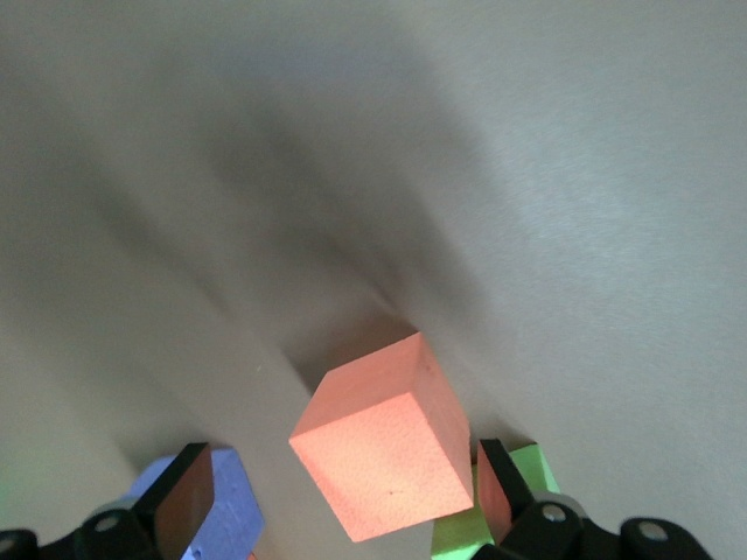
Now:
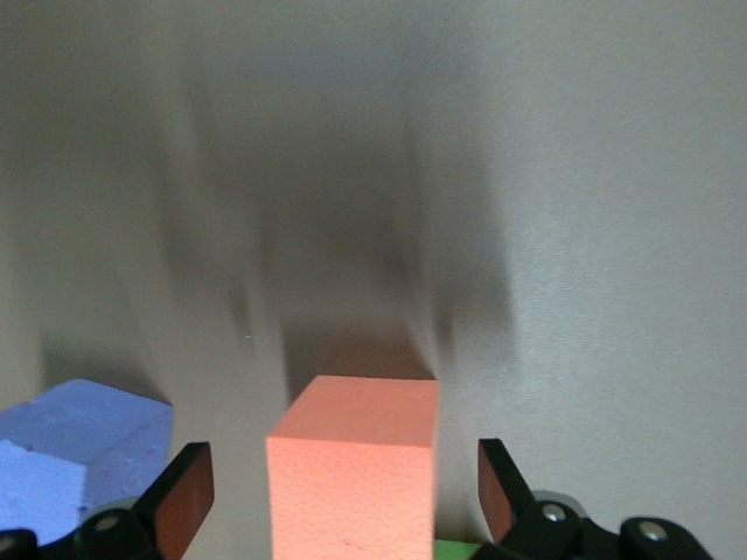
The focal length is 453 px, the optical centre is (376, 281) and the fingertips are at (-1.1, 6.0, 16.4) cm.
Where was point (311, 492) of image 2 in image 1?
[342, 466]
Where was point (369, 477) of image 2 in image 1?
[377, 435]
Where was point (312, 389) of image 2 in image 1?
[322, 385]
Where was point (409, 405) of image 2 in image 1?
[396, 364]
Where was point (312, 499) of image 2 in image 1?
[346, 471]
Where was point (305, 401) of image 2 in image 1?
[317, 397]
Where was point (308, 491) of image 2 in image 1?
[340, 466]
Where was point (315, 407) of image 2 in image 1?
[325, 398]
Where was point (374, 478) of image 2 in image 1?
[382, 434]
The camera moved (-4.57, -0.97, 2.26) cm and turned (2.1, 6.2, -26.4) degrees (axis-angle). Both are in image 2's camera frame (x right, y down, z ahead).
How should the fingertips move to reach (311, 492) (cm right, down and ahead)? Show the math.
Match in image 1: (342, 466)
Lens distortion: small
Corrected for the turn = (342, 466) rotated by (-2.1, -6.2, 26.4) degrees = (207, 442)
Shift in x = 207 − 311 = -104 px
Pixels from centre = 207 − 376 = -169 px
Depth = (focal length × move right − pixels from centre × move ahead) / shift = (453 × (-4.57) − (-169) × 2.26) / (-104) = (-2070.21 − (-381.94)) / (-104) = -1688.27 / (-104) = 16.2 cm
Right of the camera = (x − centre x) × depth / focal length = (311 − 376) × 16.2 / 453 = -2.3 cm
Down from the camera = (y − centre y) × depth / focal length = (492 − 281) × 16.2 / 453 = 7.5 cm
Offset = (right, down, depth) − fingertips = (-2.3, 7.5, 16.2) − (-1.1, 6.0, 16.4) = (-1.2, 1.5, -0.2) cm
If I closed now, would that point be between the fingertips? maybe
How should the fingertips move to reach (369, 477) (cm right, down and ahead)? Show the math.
Match in image 1: (377, 435)
Lens distortion: small
Corrected for the turn = (377, 435) rotated by (-2.1, -6.2, 26.4) degrees = (255, 428)
Shift in x = 255 − 369 = -114 px
Pixels from centre = 255 − 376 = -121 px
Depth = (focal length × move right − pixels from centre × move ahead) / shift = (453 × (-4.57) − (-121) × 2.26) / (-114) = (-2070.21 − (-273.46)) / (-114) = -1796.75 / (-114) = 15.8 cm
Right of the camera = (x − centre x) × depth / focal length = (369 − 376) × 15.8 / 453 = -0.2 cm
Down from the camera = (y − centre y) × depth / focal length = (477 − 281) × 15.8 / 453 = 6.8 cm
Offset = (right, down, depth) − fingertips = (-0.2, 6.8, 15.8) − (-1.1, 6.0, 16.4) = (0.9, 0.8, -0.6) cm
If I closed now, would that point be between the fingertips? yes
